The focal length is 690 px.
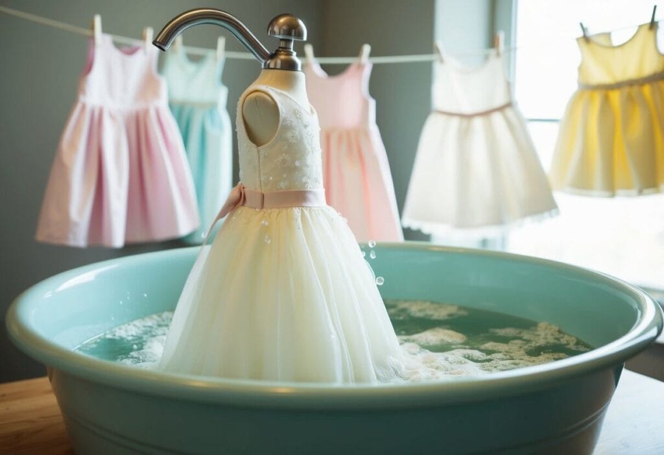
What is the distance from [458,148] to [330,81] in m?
0.36

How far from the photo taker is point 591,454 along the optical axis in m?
0.57

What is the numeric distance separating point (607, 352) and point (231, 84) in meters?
1.70

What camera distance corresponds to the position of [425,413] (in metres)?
0.44

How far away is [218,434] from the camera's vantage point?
0.45 meters

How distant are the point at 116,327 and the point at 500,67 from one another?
1027 mm

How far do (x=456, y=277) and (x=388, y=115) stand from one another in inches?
38.9

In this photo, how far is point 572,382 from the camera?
481 millimetres

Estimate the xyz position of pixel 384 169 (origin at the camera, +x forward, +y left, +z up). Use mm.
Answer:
(1675, -129, 141)

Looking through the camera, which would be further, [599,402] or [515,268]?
[515,268]

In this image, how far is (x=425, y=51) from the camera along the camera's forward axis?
1.83 metres

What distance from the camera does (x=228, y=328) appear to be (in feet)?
2.23

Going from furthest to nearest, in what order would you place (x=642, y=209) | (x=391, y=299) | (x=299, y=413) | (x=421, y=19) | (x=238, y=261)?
(x=421, y=19) → (x=642, y=209) → (x=391, y=299) → (x=238, y=261) → (x=299, y=413)

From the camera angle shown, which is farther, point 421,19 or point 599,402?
point 421,19

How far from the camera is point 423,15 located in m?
1.82

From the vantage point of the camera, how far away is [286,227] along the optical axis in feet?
2.33

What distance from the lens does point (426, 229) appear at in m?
1.64

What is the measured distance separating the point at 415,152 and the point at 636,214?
2.06 feet

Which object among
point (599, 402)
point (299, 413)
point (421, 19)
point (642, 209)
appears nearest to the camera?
point (299, 413)

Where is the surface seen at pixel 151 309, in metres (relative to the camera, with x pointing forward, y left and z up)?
(1.02, 0.27, -0.12)

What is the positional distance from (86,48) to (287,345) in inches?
54.7

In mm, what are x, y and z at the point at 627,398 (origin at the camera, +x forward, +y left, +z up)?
(750, -322, -187)

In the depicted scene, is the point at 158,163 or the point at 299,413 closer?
the point at 299,413
